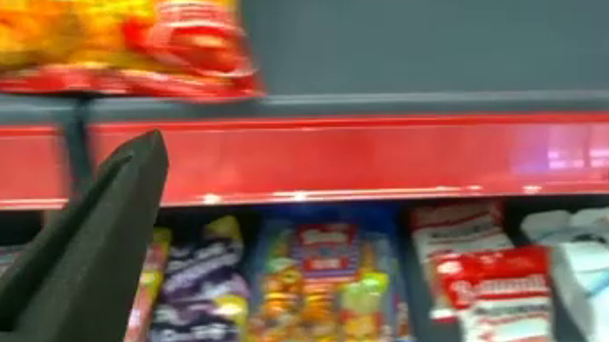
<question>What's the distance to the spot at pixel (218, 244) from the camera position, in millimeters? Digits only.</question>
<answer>700</answer>
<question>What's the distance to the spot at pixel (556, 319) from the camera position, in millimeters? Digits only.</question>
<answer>609</answer>
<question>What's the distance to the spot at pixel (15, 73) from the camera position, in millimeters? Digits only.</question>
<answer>284</answer>
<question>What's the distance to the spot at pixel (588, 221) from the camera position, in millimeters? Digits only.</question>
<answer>686</answer>
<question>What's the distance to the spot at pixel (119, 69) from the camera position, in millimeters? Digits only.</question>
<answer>276</answer>
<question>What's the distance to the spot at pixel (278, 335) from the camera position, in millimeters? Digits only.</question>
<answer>585</answer>
